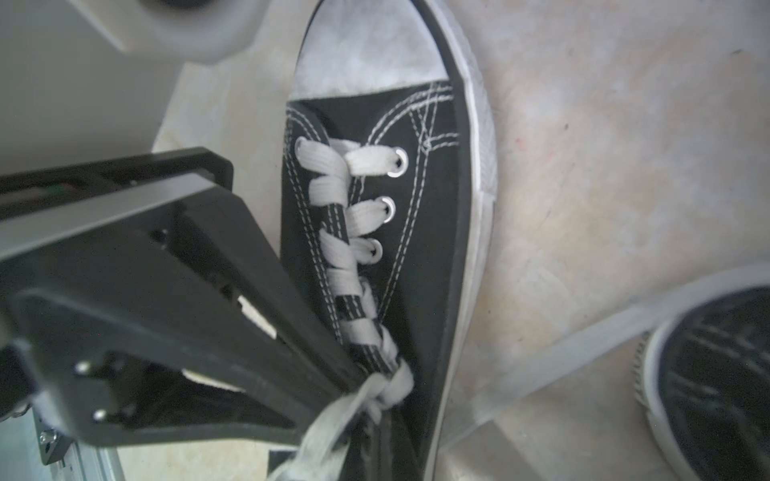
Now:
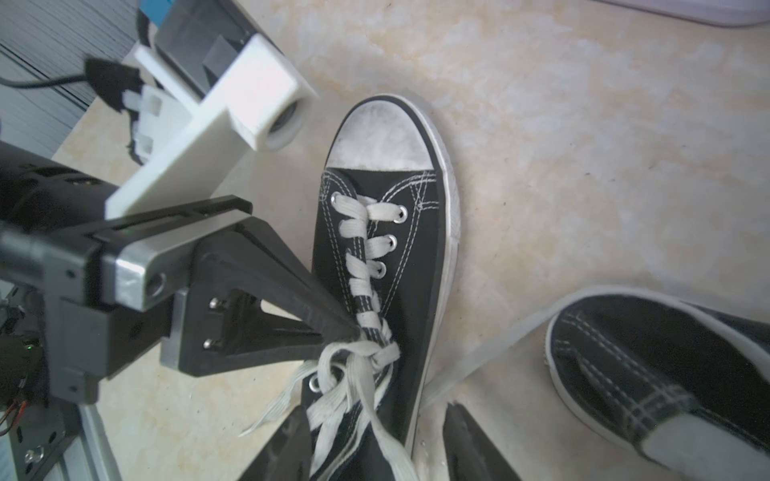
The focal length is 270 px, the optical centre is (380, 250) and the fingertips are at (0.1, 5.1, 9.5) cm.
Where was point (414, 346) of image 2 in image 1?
[427, 365]
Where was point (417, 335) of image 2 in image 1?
[431, 349]
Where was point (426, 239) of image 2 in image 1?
[439, 198]
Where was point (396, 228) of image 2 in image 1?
[393, 185]
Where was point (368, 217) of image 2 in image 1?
[349, 171]
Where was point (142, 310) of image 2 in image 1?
out of view
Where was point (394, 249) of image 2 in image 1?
[391, 219]
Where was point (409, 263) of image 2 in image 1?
[415, 238]
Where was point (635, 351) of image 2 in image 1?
out of view
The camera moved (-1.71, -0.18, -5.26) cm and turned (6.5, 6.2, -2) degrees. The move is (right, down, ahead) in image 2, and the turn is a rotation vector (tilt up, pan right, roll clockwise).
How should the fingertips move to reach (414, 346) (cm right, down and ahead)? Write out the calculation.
Match in image 1: (427, 365)
Lens distortion: small
Corrected for the turn = (427, 365) rotated by (-6.5, -6.2, 2) degrees = (394, 403)
Disparity in y = 403 - 346 = 57 px
Pixels from centre = 403 - 250 = 153 px
Depth = (focal length · move down - pixels from centre · move ahead) / disparity = (270 · (-0.18) - 153 · (-5.26)) / 57 = (-48.6 - (-804.78)) / 57 = 756.18 / 57 = 13.3 cm
Right of the camera ≈ 1.7 cm
Down from the camera ≈ 4.4 cm
From the fingertips = (right, down, depth) - fingertips = (1.7, 4.4, 13.3) - (0.1, 5.1, 9.5) = (1.6, -0.7, 3.8) cm
Between the fingers? no
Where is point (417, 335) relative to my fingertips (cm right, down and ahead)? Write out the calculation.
Match in image 1: (431, 349)
Lens distortion: small
Corrected for the turn = (431, 349) rotated by (-6.5, -6.2, 2) degrees = (399, 385)
Disparity in y = 385 - 335 = 50 px
Pixels from centre = 385 - 250 = 135 px
Depth = (focal length · move down - pixels from centre · move ahead) / disparity = (270 · (-0.18) - 135 · (-5.26)) / 50 = (-48.6 - (-710.1)) / 50 = 661.5 / 50 = 13.2 cm
Right of the camera ≈ 1.8 cm
Down from the camera ≈ 3.8 cm
From the fingertips = (right, down, depth) - fingertips = (1.8, 3.8, 13.2) - (0.1, 5.1, 9.5) = (1.7, -1.3, 3.7) cm
Between the fingers? no
